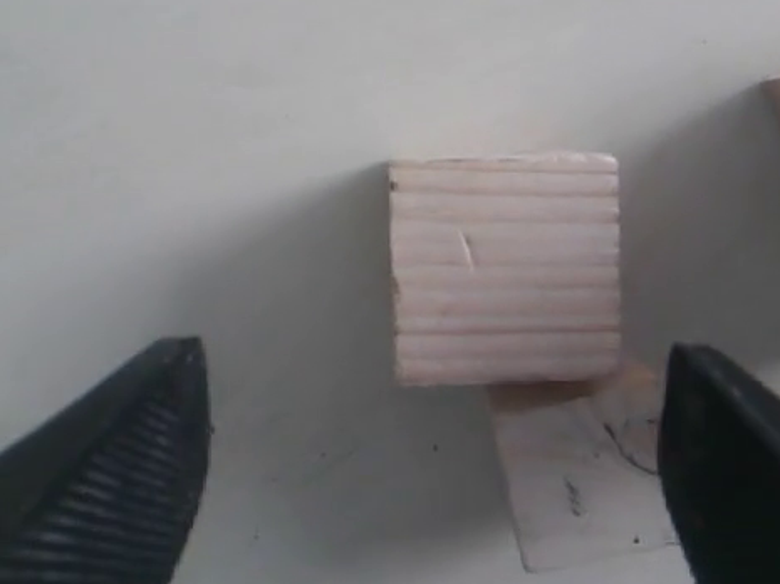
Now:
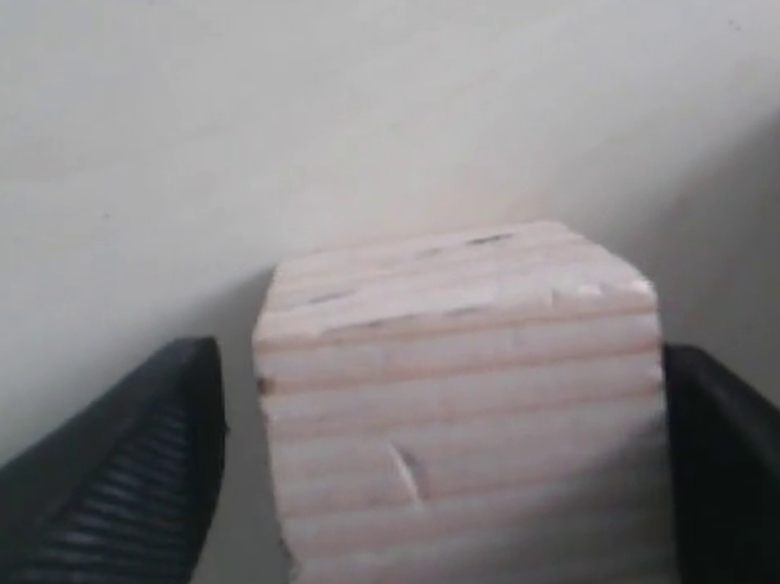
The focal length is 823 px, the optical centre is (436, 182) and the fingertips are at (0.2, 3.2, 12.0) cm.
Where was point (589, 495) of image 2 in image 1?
[571, 277]
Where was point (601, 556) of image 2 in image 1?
[576, 314]
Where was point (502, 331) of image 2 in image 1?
[528, 174]
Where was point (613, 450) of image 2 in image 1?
[587, 253]
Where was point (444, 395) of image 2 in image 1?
[492, 206]
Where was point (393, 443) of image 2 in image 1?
[461, 230]
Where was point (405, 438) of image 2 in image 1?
[468, 228]
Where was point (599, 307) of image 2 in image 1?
[584, 168]
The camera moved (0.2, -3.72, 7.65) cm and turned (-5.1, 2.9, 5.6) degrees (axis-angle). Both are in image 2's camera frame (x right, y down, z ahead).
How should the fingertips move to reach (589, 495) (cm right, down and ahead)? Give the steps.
Same point in image 1: (571, 277)
Lens distortion: small
Corrected for the turn = (571, 277) rotated by (5.1, -2.9, -5.6) degrees = (533, 192)
Parallax in y = 192 - 495 = -303 px
Pixels from centre = 192 - 182 = 10 px
Depth = (focal length * move down - pixels from centre * move ahead) / parallax = (823 * (-3.72) - 10 * 7.65) / (-303) = (-3061.56 - 76.5) / (-303) = -3138.06 / (-303) = 10.4 cm
Right of the camera = (x - centre x) * depth / focal length = (589 - 436) * 10.4 / 823 = 1.9 cm
Down from the camera = (y - centre y) * depth / focal length = (495 - 182) * 10.4 / 823 = 4.0 cm
From the fingertips = (right, down, depth) - fingertips = (1.9, 4.0, 10.4) - (0.2, 3.2, 12.0) = (1.7, 0.8, -1.6) cm
Between the fingers? yes
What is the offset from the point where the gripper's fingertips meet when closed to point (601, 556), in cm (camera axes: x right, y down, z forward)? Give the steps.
Same point in image 1: (576, 314)
Lens distortion: small
Corrected for the turn = (576, 314) rotated by (5.1, -2.9, -5.6) degrees = (541, 227)
Parallax in y = 227 - 556 = -329 px
Pixels from centre = 227 - 182 = 45 px
Depth = (focal length * move down - pixels from centre * move ahead) / parallax = (823 * (-3.72) - 45 * 7.65) / (-329) = (-3061.56 - 344.25) / (-329) = -3405.81 / (-329) = 10.4 cm
Right of the camera = (x - centre x) * depth / focal length = (601 - 436) * 10.4 / 823 = 2.1 cm
Down from the camera = (y - centre y) * depth / focal length = (556 - 182) * 10.4 / 823 = 4.7 cm
From the fingertips = (right, down, depth) - fingertips = (2.1, 4.7, 10.4) - (0.2, 3.2, 12.0) = (1.9, 1.5, -1.6) cm
Between the fingers? yes
